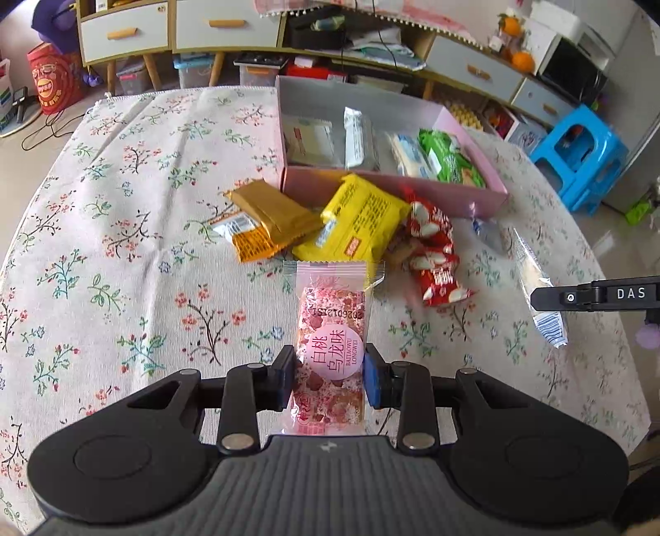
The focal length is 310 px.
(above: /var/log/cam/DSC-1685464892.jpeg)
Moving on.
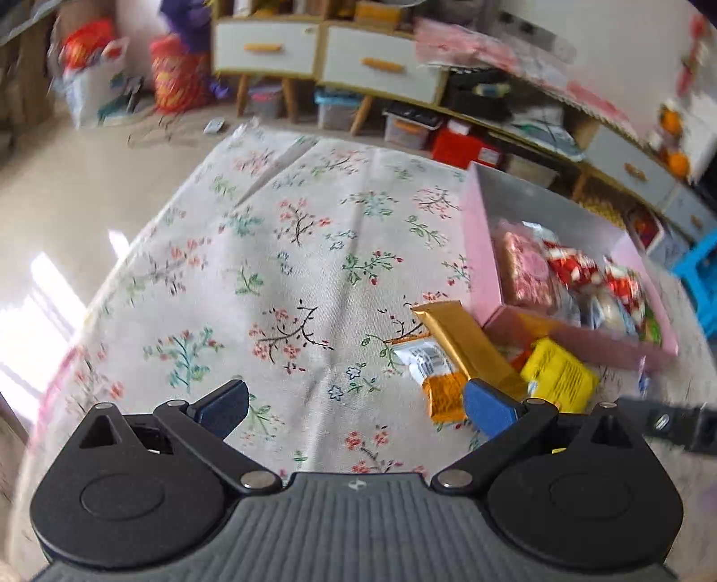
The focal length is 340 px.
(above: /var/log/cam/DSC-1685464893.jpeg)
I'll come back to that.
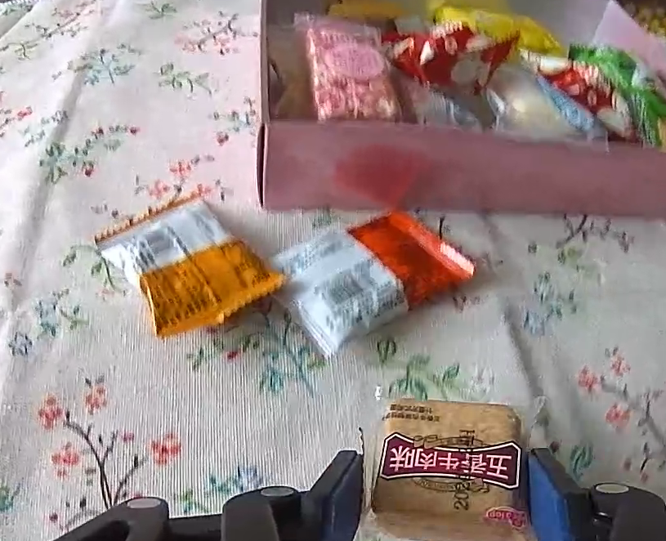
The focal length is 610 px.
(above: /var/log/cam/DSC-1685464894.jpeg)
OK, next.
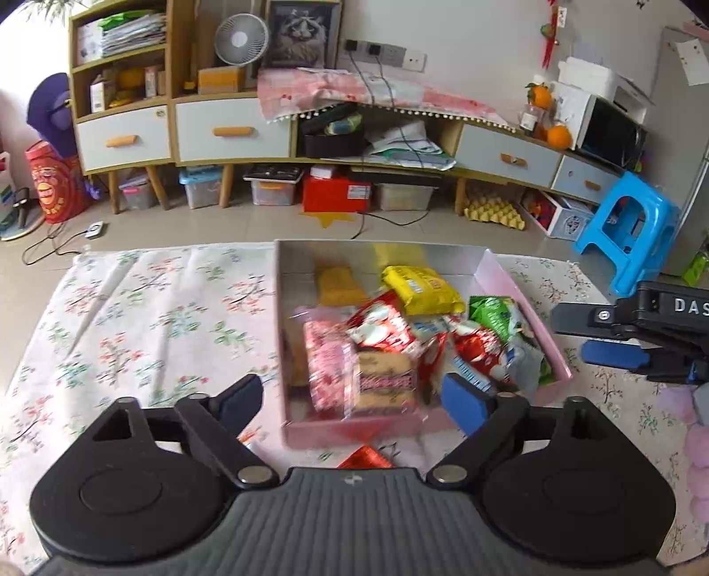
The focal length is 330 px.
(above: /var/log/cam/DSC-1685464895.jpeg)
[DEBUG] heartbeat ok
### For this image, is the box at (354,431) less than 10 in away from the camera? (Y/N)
Y

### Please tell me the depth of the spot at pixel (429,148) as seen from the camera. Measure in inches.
38.5

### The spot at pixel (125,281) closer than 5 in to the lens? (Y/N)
N

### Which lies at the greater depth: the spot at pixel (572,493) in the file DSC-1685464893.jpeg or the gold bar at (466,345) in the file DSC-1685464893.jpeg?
gold bar at (466,345) in the file DSC-1685464893.jpeg

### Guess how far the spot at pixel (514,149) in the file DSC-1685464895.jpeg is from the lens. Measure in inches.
38.9

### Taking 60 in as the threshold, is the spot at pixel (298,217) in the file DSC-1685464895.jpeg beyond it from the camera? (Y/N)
N

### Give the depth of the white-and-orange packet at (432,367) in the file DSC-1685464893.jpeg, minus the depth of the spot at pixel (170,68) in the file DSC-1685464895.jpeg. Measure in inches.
-18.2

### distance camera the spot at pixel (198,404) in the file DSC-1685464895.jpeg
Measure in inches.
3.5

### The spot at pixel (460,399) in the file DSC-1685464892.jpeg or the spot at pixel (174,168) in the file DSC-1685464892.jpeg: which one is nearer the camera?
spot at pixel (460,399) in the file DSC-1685464892.jpeg

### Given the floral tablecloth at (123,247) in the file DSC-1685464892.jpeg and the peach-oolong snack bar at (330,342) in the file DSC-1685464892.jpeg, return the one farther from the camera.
floral tablecloth

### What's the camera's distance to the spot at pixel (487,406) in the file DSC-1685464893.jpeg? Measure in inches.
4.3

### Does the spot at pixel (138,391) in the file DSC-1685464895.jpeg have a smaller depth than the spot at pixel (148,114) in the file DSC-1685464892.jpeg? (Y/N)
Y

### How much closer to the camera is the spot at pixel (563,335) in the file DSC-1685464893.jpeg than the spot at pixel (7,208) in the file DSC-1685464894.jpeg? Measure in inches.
1.3

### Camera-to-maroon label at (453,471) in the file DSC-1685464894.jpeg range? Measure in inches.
5.3

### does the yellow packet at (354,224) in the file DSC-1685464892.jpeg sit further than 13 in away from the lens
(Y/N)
N

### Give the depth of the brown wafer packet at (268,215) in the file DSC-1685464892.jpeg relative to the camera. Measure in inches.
8.5

